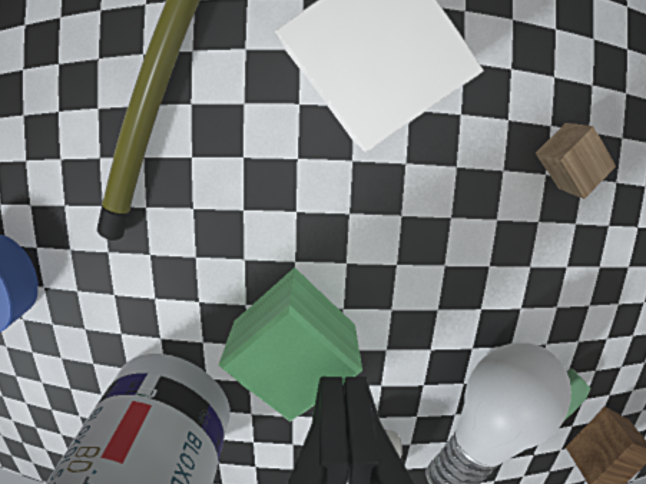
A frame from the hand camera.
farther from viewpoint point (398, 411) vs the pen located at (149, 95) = point (398, 411)
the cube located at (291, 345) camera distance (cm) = 13
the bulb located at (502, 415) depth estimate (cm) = 13
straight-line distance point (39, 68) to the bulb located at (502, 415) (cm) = 22
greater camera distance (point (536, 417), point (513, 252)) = point (513, 252)
